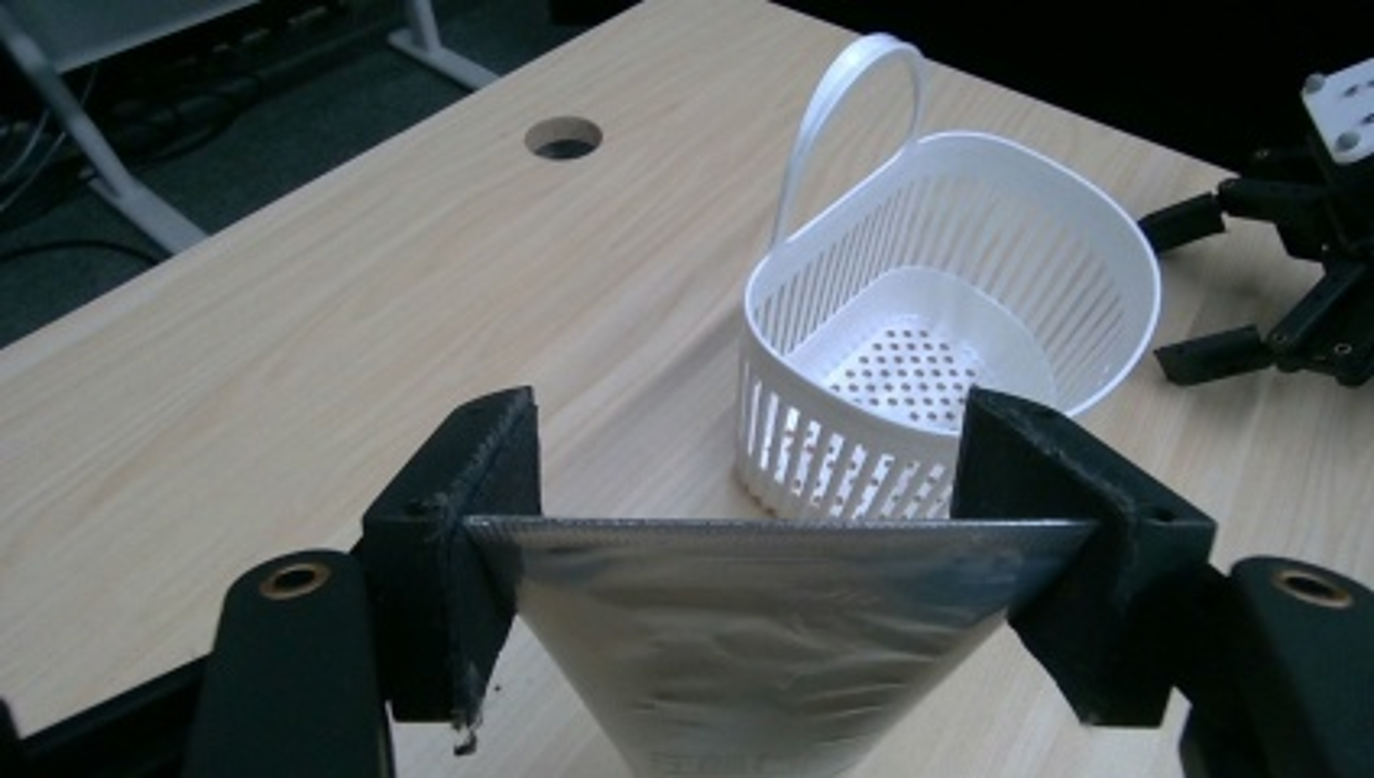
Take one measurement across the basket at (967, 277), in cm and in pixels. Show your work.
Real size ~ 17.8 cm
Edges: (762, 504), (1030, 154)
Apparent size = sqrt((1030 - 762)**2 + (504 - 154)**2) = 441 px
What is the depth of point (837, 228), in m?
0.267
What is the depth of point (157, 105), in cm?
156.0
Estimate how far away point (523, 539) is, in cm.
6.8
